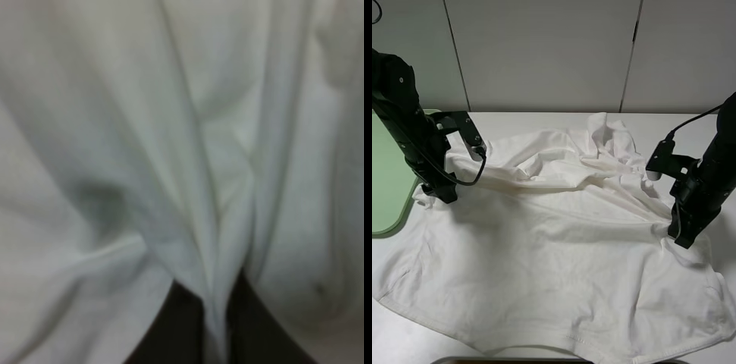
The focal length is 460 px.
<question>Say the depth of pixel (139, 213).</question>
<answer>12.0 centimetres</answer>
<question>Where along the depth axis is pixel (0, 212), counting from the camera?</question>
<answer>12.6 centimetres</answer>
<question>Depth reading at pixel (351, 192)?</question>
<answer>11.8 centimetres</answer>
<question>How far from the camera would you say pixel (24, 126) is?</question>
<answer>12.3 centimetres</answer>
